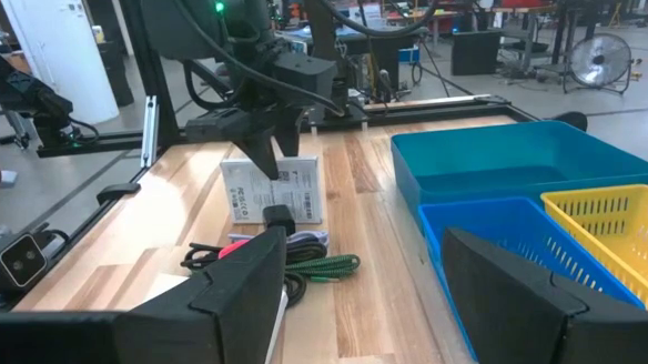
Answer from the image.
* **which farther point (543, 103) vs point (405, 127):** point (543, 103)
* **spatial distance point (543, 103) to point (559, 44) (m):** 0.935
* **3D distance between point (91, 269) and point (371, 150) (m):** 0.454
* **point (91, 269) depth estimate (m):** 0.410
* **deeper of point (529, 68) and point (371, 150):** point (529, 68)
